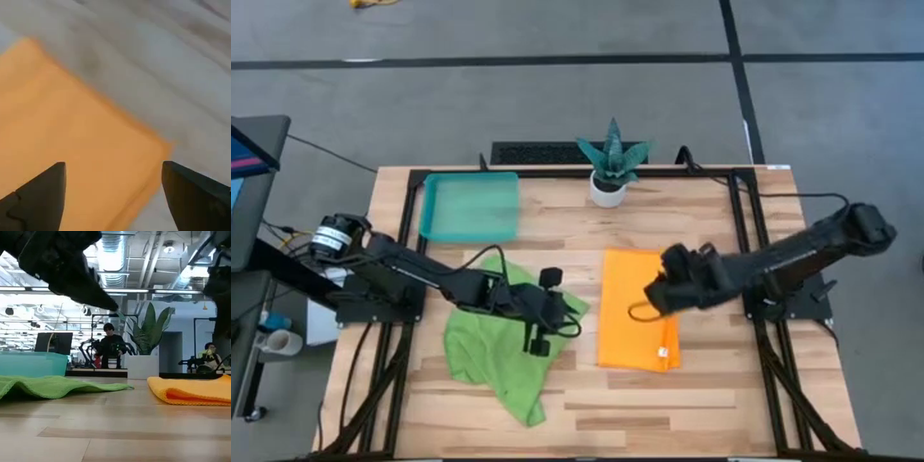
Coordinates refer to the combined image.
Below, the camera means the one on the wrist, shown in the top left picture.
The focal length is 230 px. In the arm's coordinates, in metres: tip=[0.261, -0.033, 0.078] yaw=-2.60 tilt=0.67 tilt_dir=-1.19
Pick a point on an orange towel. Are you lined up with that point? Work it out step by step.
Orange towel: at (6, 157)
Where the gripper would land, going straight down: (91, 184)
Offset right in the image ≈ -0.073 m
Offset up in the image ≈ 0.020 m
Image right, in the arm's axes = (cos(yaw), sin(yaw)) = (cos(-2.60), sin(-2.60)) = (-0.857, -0.516)
Image up, in the arm's axes = (-sin(yaw), cos(yaw)) = (0.516, -0.857)
Move = offset right * image right + offset up * image up = -0.073 * (-0.857, -0.516) + 0.020 * (0.516, -0.857) = (0.073, 0.021) m
New position = tip + move = (0.261, -0.033) + (0.073, 0.021) = (0.334, -0.012) m
Distance to move = sqrt(0.073^2 + 0.021^2) = 0.076 m
Lined up (within 0.02 m)? 0.076 >= 0.02, so no
